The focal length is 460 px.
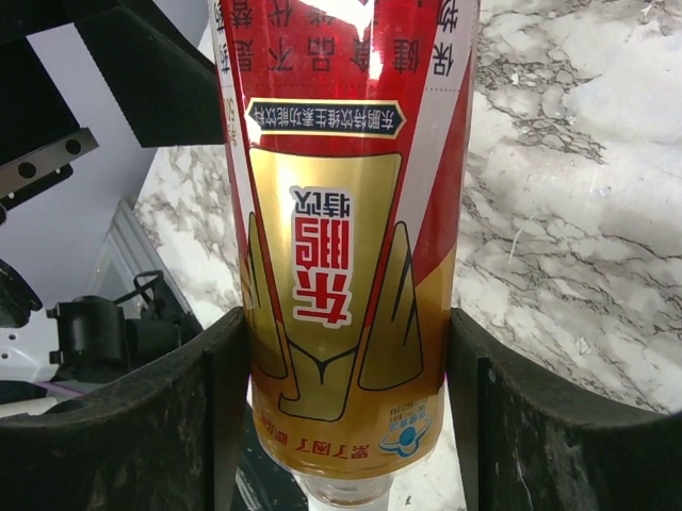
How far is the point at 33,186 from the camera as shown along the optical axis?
0.183m

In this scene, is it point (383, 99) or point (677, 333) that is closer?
point (383, 99)

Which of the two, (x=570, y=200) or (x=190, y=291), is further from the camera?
(x=190, y=291)

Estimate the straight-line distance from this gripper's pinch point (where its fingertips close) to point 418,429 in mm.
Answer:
41

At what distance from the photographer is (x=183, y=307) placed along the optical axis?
60.6 cm

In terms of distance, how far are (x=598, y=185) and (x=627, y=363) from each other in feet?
0.363

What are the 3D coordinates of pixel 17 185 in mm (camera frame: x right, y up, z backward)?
(-117, 25, -174)

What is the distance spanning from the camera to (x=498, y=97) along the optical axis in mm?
334

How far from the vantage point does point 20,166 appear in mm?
176

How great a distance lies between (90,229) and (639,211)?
0.768 m

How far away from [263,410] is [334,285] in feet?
0.160

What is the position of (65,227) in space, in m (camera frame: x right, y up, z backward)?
(-0.426, 0.044, -0.739)

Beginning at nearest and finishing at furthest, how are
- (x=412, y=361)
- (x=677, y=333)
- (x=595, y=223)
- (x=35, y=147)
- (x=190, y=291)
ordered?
(x=412, y=361)
(x=35, y=147)
(x=677, y=333)
(x=595, y=223)
(x=190, y=291)

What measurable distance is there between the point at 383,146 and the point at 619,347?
0.794 ft

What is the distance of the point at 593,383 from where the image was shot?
0.274m

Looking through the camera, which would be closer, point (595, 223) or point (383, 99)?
point (383, 99)

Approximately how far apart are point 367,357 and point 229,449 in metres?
0.043

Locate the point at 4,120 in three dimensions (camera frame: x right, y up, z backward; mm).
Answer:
(-122, 49, -175)

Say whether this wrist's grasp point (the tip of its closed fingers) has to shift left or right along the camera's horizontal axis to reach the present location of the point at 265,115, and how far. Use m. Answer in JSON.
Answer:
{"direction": "left", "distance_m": 0.019}

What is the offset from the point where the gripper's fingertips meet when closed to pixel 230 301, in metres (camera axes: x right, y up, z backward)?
(-0.128, -0.034, -0.388)

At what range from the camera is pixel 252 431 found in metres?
0.494

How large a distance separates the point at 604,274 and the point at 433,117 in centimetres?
22.8

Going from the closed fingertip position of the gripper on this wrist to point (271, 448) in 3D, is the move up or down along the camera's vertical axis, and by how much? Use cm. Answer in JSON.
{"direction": "down", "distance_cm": 3.8}

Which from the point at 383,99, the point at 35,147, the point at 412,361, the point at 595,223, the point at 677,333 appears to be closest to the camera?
the point at 383,99

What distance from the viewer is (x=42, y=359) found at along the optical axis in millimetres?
458

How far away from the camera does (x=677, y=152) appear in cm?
25.4

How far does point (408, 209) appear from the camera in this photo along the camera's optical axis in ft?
0.350
